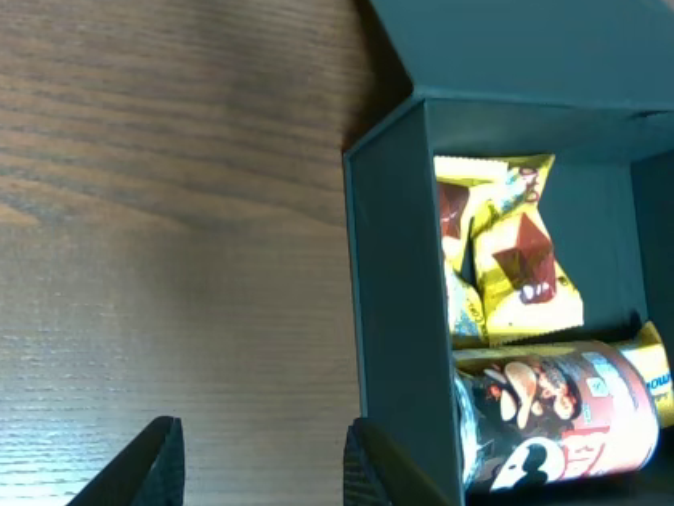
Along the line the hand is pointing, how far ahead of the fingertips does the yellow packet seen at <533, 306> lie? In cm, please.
15.4 centimeters

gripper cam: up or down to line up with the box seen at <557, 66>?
up

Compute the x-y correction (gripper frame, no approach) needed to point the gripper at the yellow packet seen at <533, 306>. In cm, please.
13.7 centimeters to the right and 6.4 centimeters down

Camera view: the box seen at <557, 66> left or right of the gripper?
right

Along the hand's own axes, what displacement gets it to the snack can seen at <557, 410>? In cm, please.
12.8 centimeters to the right, 8.4 centimeters down and 10.1 centimeters forward

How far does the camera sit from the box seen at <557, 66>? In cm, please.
24.6 centimeters

